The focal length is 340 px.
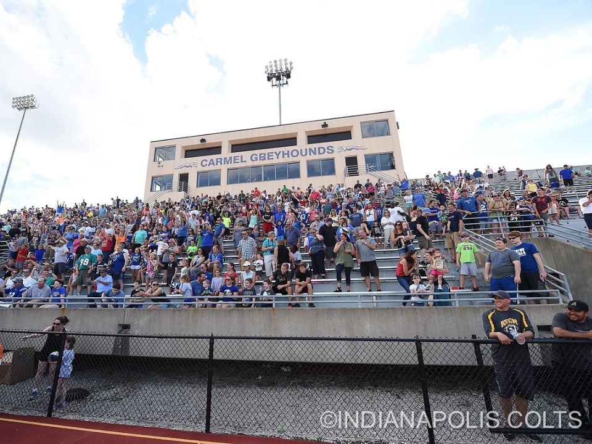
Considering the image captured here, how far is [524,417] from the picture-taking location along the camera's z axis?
16.7 ft

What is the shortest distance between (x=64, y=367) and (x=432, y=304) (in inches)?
310

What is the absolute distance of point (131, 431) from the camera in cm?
532

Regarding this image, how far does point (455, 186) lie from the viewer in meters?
19.0

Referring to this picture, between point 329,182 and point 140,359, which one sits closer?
point 140,359

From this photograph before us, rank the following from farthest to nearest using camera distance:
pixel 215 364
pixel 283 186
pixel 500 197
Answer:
1. pixel 283 186
2. pixel 500 197
3. pixel 215 364

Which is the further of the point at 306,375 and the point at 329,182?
the point at 329,182

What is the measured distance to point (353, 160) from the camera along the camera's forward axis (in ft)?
89.3

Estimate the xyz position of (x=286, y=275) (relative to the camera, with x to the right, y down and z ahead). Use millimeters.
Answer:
(-272, 1399, 8909)

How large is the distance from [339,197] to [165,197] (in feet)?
58.4

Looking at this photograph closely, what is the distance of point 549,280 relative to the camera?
810cm

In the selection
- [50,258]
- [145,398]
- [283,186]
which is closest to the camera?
[145,398]

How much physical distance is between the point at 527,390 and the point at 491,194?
37.2ft

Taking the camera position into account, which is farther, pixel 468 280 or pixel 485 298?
pixel 468 280

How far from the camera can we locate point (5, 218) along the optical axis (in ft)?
72.4

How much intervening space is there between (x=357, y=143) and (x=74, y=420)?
25.4 metres

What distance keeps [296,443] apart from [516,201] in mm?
11256

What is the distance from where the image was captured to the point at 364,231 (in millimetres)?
9359

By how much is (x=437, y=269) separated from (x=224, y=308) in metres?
5.20

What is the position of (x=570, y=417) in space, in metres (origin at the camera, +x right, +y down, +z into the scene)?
(3.81, 2.74, 5.09)

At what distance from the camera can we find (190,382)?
7.86 m

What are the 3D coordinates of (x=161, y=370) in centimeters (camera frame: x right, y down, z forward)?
(-346, 381, 844)

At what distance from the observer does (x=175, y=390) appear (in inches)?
291
